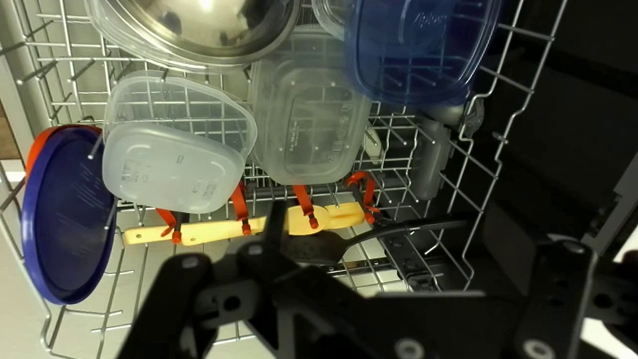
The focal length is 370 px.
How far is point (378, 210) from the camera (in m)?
0.555
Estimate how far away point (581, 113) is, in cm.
33.2
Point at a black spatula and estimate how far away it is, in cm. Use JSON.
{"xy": [319, 247], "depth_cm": 55.8}
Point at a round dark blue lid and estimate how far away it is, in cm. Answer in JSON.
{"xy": [67, 215], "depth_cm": 36.8}
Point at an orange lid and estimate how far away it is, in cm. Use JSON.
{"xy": [36, 147], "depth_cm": 34.4}
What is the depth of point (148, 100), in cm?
39.2
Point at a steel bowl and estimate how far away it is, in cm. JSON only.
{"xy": [214, 25], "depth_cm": 34.0}
